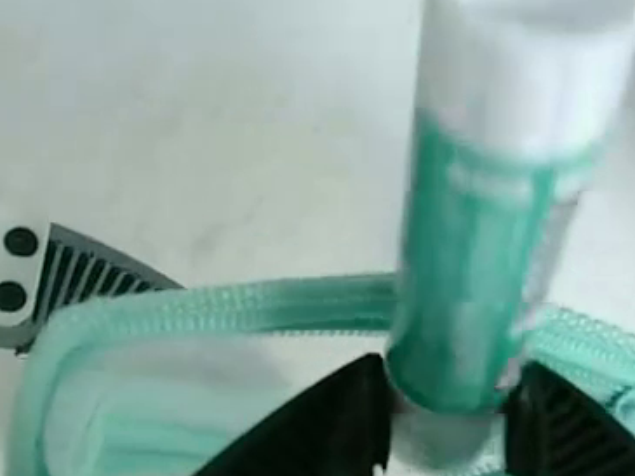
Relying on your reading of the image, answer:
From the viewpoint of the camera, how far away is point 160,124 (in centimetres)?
28.4

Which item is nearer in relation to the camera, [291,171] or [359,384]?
[359,384]

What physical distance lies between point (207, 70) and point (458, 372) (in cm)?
19.7

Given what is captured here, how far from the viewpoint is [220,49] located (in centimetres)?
29.0

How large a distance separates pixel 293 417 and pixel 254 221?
17.4cm

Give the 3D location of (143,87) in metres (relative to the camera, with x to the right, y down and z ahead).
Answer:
(-0.059, -0.051, 0.284)

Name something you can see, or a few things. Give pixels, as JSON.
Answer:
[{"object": "green-and-white glue stick", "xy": [501, 190]}]

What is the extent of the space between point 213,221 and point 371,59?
8.5 centimetres

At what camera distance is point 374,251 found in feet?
0.960

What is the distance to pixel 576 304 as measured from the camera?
0.303 metres

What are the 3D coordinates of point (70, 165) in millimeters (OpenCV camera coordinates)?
(-81, -24, 277)

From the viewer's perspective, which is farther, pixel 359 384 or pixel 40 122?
pixel 40 122

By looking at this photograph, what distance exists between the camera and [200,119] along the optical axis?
28.6cm

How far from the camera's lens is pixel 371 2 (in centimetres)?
30.1

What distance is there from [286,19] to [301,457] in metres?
0.218

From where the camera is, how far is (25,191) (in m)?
0.274

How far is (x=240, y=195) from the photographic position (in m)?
0.286
